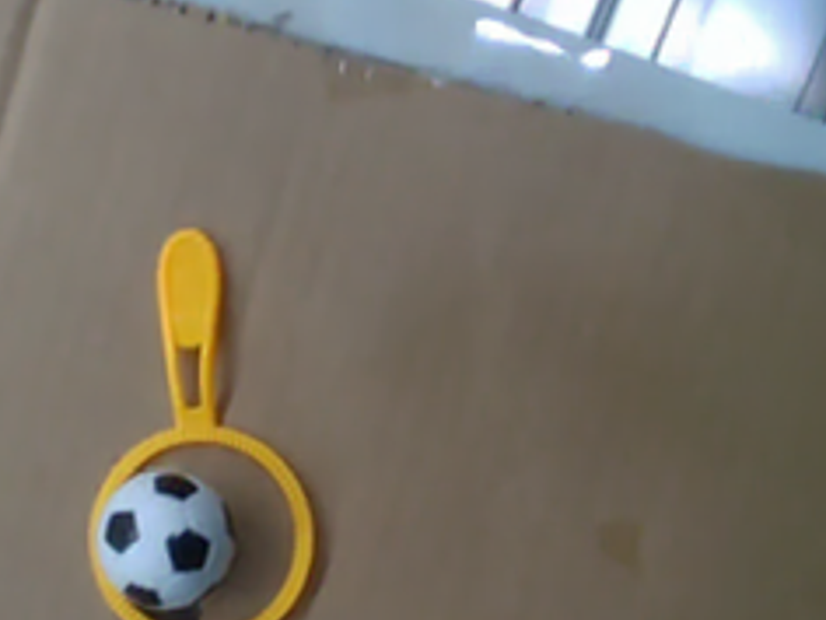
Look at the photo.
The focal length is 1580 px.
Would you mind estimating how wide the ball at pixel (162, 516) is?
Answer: 3.4 cm.
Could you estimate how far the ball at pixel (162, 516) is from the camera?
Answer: 38.7 cm.
